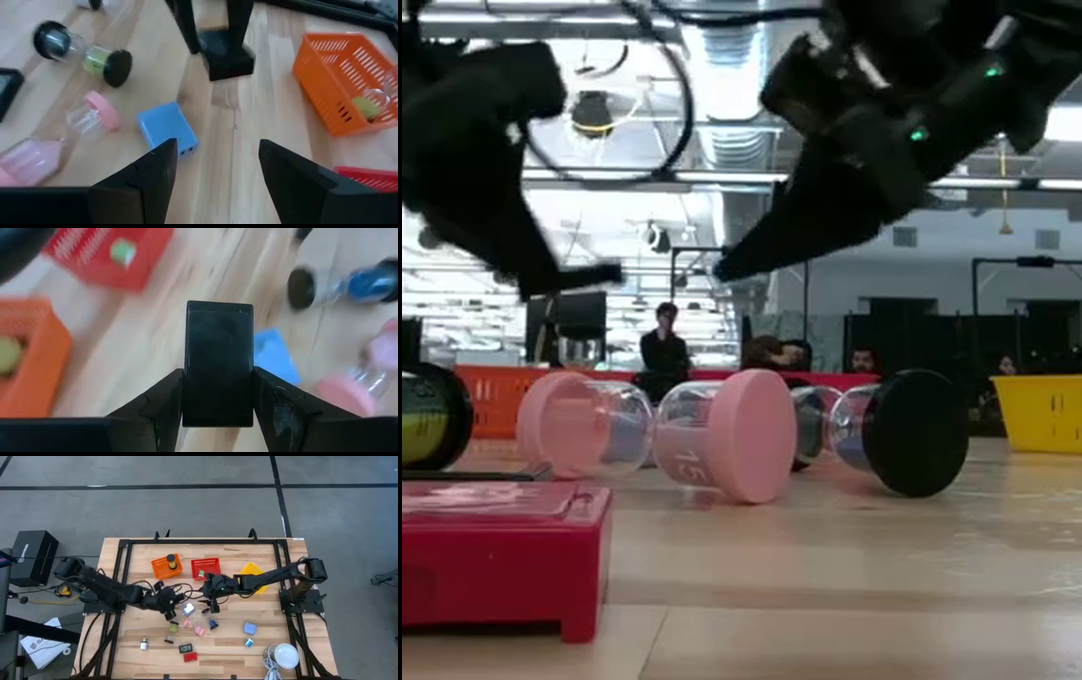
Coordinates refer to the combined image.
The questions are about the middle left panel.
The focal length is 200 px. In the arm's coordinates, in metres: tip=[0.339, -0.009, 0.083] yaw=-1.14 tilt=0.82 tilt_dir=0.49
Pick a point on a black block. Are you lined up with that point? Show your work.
Black block: at (219, 362)
Going straight down, the gripper lands at: (218, 376)
Error right in the image ≈ 0.000 m
Error up in the image ≈ 0.003 m
Image right, in the arm's axes = (cos(yaw), sin(yaw)) = (cos(-1.14), sin(-1.14)) = (0.418, -0.909)
Image up, in the arm's axes = (-sin(yaw), cos(yaw)) = (0.909, 0.418)
Move = error right × image right + error up × image up = 0.000 × (0.418, -0.909) + 0.003 × (0.909, 0.418) = (0.003, 0.001) m
Goal = tip + move = (0.339, -0.009) + (0.003, 0.001) = (0.342, -0.008) m
Distance to move = √(0.003² + 0.001²) = 0.003 m
Lined up (within 0.02 m)? 0.003 < 0.02, so yes
